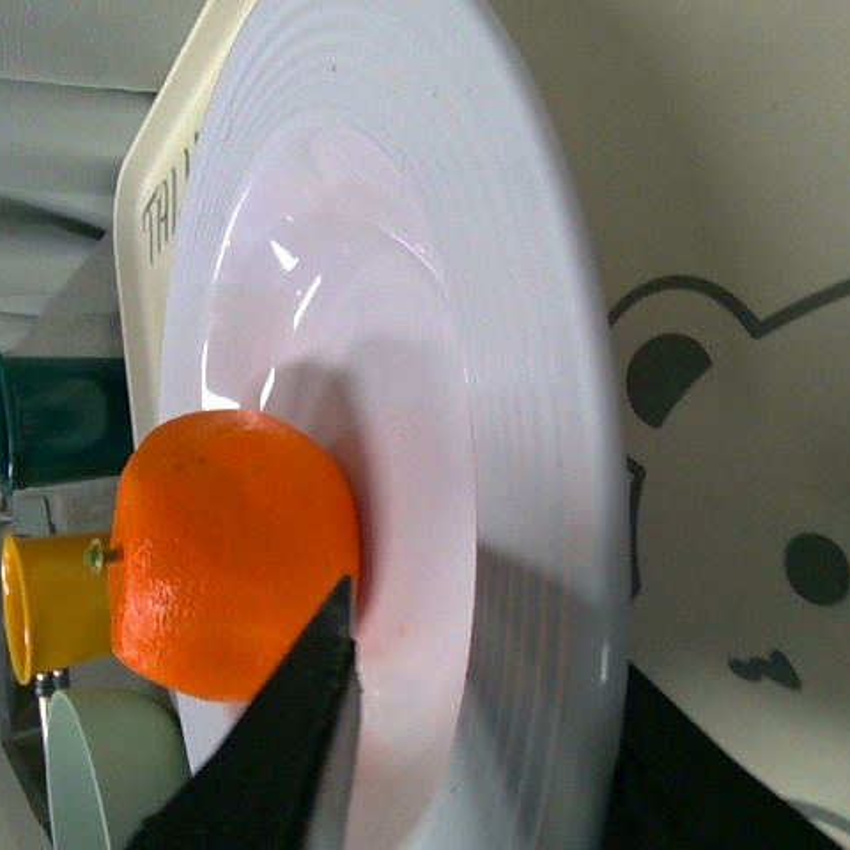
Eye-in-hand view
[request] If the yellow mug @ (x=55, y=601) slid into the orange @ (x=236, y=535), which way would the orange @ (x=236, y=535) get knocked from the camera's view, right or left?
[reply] right
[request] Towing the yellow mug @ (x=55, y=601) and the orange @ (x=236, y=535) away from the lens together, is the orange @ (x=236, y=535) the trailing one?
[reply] yes
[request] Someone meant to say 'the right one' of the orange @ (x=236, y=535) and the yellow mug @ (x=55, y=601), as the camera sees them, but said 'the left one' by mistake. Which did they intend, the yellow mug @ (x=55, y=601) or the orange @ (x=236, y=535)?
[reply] the orange
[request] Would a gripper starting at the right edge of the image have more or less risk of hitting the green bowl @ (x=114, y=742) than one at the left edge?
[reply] less
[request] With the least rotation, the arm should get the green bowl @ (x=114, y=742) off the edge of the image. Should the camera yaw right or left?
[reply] right
